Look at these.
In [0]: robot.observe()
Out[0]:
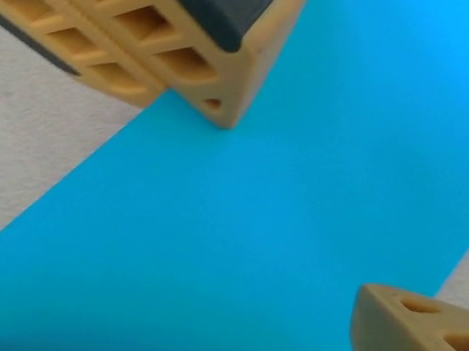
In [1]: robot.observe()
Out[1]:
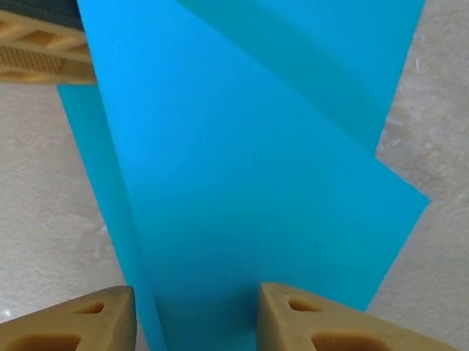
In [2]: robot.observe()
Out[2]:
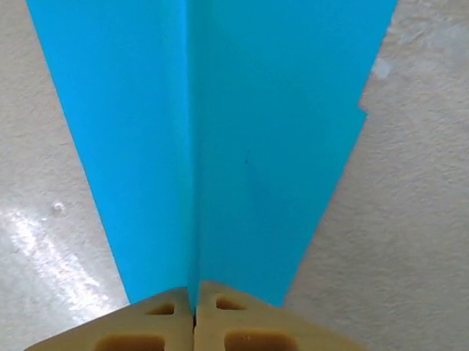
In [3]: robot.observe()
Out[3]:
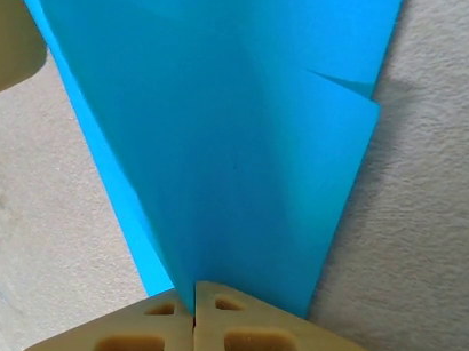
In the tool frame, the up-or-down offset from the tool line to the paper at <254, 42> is 5.3 cm up.
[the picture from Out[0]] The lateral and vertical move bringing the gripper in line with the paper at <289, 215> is 2.2 cm right and 0.7 cm up.
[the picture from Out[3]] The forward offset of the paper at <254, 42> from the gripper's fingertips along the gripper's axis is 1.0 cm.
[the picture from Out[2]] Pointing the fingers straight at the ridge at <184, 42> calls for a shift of 0.4 cm left and 4.2 cm up.
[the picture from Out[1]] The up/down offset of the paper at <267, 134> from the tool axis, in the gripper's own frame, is 3.3 cm up.
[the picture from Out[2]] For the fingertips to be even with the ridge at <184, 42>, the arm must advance 5.0 cm.
